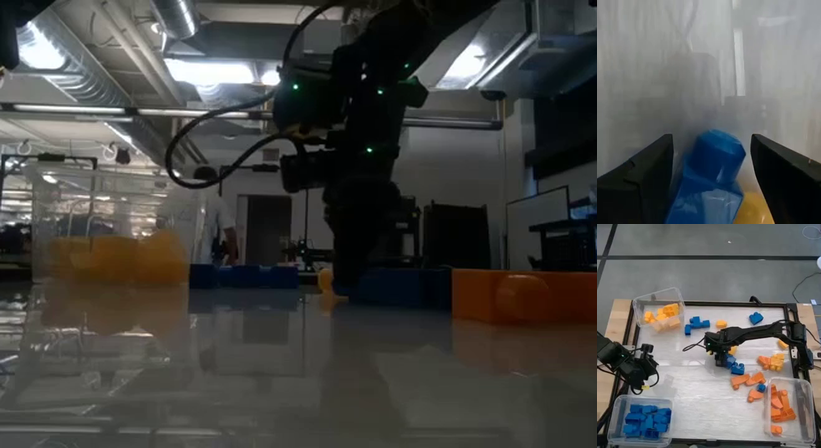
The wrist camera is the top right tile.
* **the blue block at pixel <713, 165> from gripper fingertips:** 0.5in
